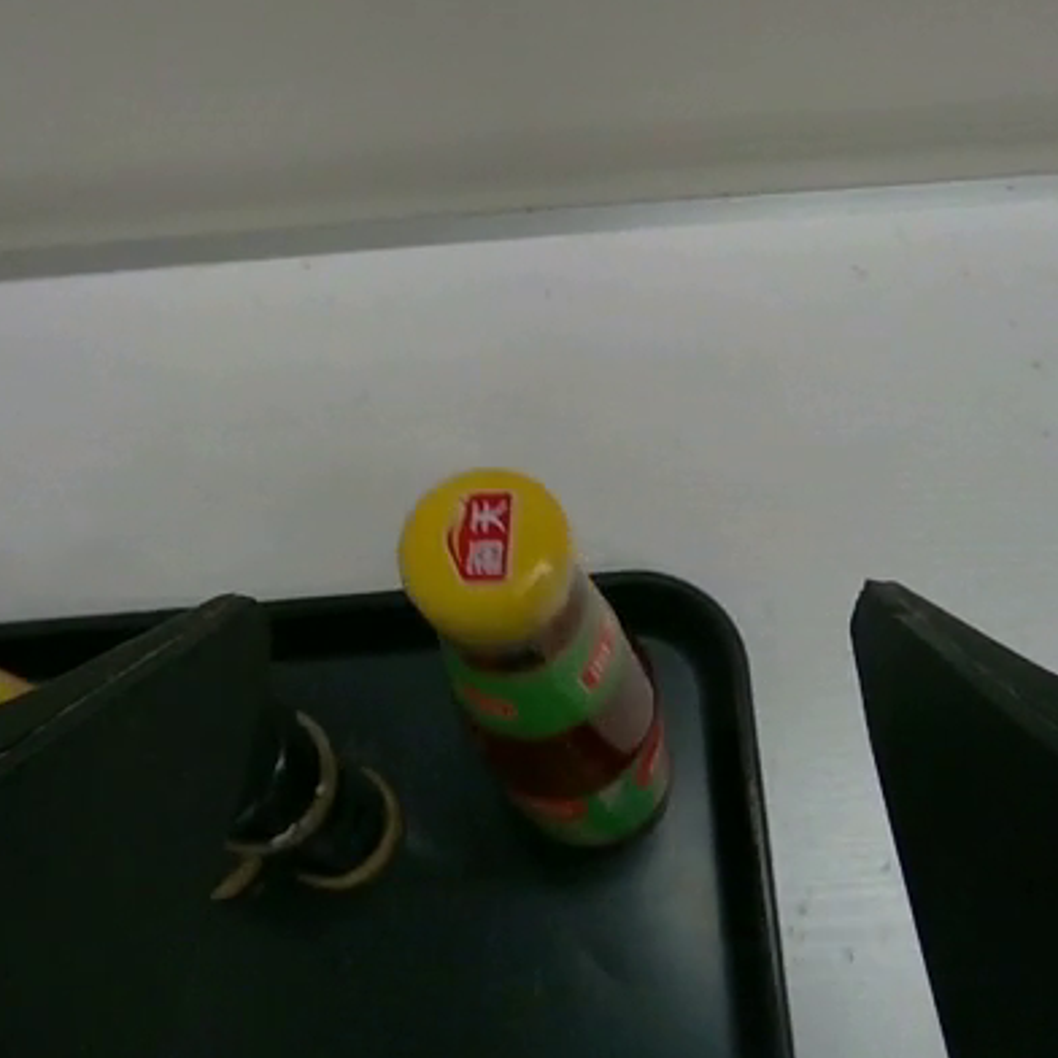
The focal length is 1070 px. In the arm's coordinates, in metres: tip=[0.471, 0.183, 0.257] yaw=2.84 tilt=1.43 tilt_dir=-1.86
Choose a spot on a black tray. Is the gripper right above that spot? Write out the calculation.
Black tray: pixel (514, 972)
Spot straight below the gripper: (669, 910)
Gap right in the picture ≈ -0.051 m
Gap up in the picture ≈ -0.017 m
Picture right, in the arm's axes = (cos(yaw), sin(yaw)) = (cos(2.84), sin(2.84)) = (-0.955, 0.297)
Picture up, in the arm's axes = (-sin(yaw), cos(yaw)) = (-0.297, -0.955)
Move = gap right × picture right + gap up × picture up = -0.051 × (-0.955, 0.297) + (-0.017) × (-0.297, -0.955) = (0.054, 0.001) m
Target = tip + move = (0.471, 0.183) + (0.054, 0.001) = (0.525, 0.184) m
Distance to move = √(0.054² + 0.001²) = 0.054 m
Lined up (within 0.02 m)? 0.054 ≥ 0.02, so no
